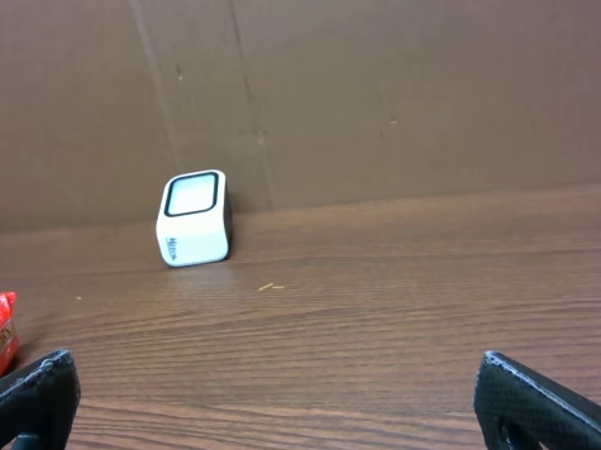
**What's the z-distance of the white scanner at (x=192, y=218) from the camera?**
51.6 centimetres

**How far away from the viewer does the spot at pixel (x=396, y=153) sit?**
59.3 centimetres

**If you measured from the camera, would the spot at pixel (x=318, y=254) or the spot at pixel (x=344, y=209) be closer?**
the spot at pixel (x=318, y=254)

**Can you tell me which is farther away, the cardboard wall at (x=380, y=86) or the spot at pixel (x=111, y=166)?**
the spot at pixel (x=111, y=166)

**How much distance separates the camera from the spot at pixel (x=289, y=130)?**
60.4 centimetres

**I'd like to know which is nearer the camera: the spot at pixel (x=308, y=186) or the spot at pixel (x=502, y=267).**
the spot at pixel (x=502, y=267)

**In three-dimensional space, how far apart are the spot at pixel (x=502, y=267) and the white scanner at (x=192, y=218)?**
35.7 centimetres

